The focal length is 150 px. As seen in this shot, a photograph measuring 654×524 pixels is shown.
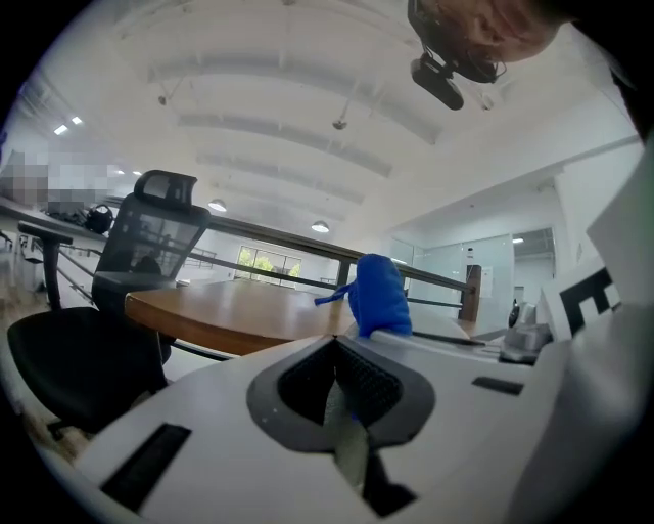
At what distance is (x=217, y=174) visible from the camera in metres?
3.835

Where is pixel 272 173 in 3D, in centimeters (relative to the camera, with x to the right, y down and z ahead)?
(-161.3, -249.8, 393.0)

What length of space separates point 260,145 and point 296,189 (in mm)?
1717

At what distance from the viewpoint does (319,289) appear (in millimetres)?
874

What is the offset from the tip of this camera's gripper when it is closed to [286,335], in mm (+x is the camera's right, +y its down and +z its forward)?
(-57, 34, 57)

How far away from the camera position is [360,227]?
4.538 m

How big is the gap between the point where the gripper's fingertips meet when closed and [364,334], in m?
0.036

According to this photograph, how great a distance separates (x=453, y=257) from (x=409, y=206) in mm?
2035

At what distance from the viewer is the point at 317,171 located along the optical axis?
147.78 inches

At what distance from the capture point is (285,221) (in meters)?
6.005

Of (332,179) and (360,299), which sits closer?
(360,299)

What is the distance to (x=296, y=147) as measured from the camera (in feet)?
10.130

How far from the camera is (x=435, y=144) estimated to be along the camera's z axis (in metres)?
2.016

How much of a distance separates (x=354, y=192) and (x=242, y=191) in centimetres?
383.3

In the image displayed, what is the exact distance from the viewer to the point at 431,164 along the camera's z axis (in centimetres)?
211.8

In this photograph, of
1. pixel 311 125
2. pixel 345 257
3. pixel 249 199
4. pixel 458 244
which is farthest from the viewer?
pixel 249 199

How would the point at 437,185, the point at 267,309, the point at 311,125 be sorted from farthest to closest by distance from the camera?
the point at 311,125, the point at 437,185, the point at 267,309

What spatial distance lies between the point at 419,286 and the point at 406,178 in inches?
112.79

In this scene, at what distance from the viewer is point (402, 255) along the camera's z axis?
408.8cm

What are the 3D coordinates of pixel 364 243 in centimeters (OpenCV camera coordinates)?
(105.0, -52.5, 448.2)

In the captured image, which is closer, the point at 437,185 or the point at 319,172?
the point at 437,185

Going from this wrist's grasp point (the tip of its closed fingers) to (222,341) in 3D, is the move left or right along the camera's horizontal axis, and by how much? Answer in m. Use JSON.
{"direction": "left", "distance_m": 0.119}

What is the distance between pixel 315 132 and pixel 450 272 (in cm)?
452.6

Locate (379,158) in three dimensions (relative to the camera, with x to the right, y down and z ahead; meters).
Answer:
(1.145, -2.317, 3.018)

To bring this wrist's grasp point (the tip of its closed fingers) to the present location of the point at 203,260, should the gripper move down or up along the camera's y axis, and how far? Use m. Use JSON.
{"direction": "up", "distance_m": 0.055}

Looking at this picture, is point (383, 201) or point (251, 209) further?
point (251, 209)

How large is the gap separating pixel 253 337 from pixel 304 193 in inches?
201.03
